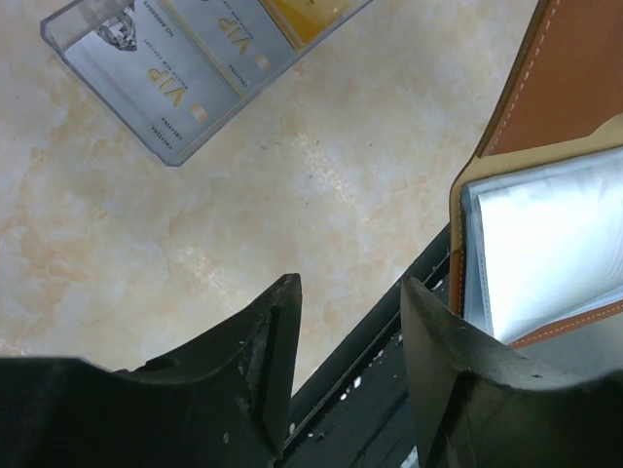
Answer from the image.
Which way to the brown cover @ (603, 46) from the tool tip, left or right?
Right.
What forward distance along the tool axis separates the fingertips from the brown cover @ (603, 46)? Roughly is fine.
0.02 meters.
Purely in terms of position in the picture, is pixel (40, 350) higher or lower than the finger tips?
Lower.
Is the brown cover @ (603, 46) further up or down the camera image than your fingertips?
Up.
